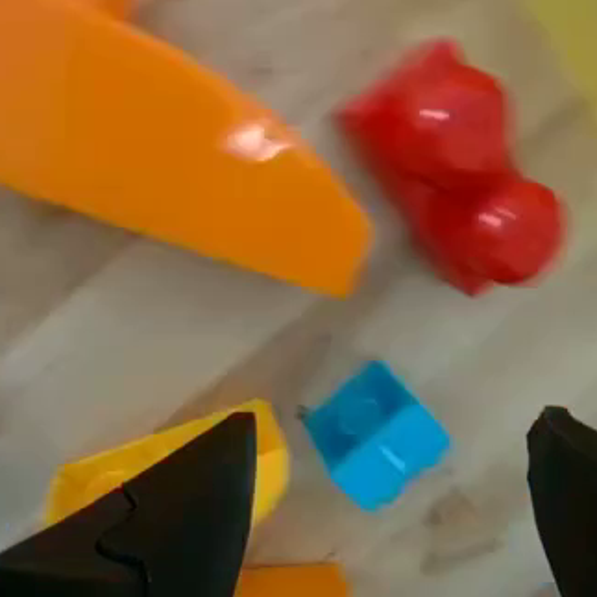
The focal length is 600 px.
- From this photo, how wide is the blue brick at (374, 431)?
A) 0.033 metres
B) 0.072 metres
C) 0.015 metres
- A)
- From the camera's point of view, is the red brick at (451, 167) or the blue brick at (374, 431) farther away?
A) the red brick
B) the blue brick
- B)
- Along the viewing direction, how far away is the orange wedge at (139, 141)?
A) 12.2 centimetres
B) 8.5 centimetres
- A)
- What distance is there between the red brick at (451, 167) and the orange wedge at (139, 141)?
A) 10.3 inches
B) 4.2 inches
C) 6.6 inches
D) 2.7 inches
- D)
